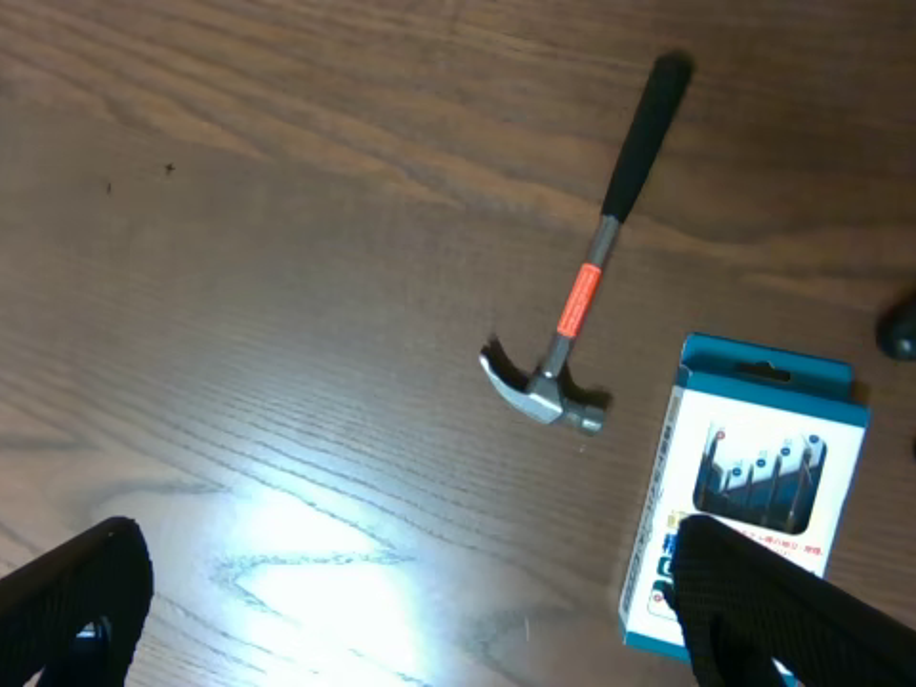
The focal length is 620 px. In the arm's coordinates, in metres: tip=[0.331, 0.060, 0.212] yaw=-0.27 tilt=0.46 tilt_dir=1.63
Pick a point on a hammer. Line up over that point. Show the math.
Hammer: at (542, 392)
Spot straight below the gripper: (470, 410)
Offset right in the picture: about 0.035 m
Offset up in the picture: about 0.011 m
Picture right, in the arm's axes = (cos(yaw), sin(yaw)) = (cos(-0.27), sin(-0.27)) = (0.964, -0.267)
Picture up, in the arm's axes = (-sin(yaw), cos(yaw)) = (0.267, 0.964)
Move = offset right * picture right + offset up * picture up = 0.035 * (0.964, -0.267) + 0.011 * (0.267, 0.964) = (0.037, 0.001) m
Goal = tip + move = (0.331, 0.060) + (0.037, 0.001) = (0.368, 0.061) m
Length of the move = sqrt(0.037^2 + 0.001^2) = 0.037 m
Lined up before the move (within 0.02 m)? 0.037 >= 0.02, so no
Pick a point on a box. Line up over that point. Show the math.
Box: at (762, 422)
Spot straight below the gripper: (470, 410)
Offset right in the picture: about 0.130 m
Offset up in the picture: about 0.000 m
Picture right, in the arm's axes = (cos(yaw), sin(yaw)) = (cos(-0.27), sin(-0.27)) = (0.964, -0.267)
Picture up, in the arm's axes = (-sin(yaw), cos(yaw)) = (0.267, 0.964)
Move = offset right * picture right + offset up * picture up = 0.130 * (0.964, -0.267) + 0.000 * (0.267, 0.964) = (0.125, -0.035) m
Goal = tip + move = (0.331, 0.060) + (0.125, -0.035) = (0.456, 0.025) m
Length of the move = sqrt(0.125^2 + (-0.035)^2) = 0.130 m
Lined up before the move (within 0.02 m)? 0.130 >= 0.02, so no
